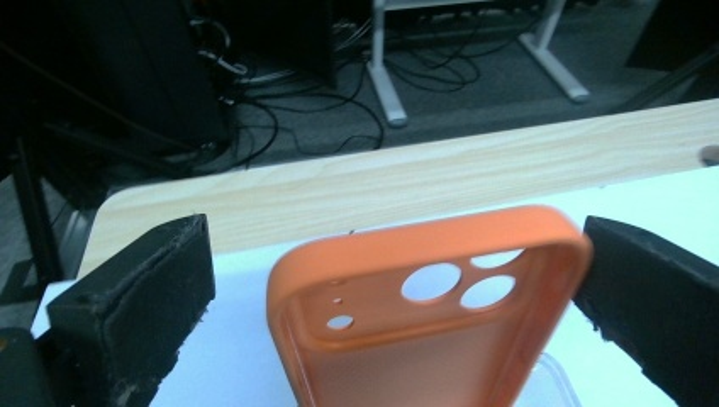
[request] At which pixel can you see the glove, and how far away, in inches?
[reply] I don't see a glove.
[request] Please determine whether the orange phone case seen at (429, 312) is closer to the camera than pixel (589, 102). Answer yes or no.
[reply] yes
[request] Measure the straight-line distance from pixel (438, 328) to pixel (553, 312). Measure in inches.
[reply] 1.2 inches
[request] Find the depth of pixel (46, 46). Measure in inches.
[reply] 36.6 inches
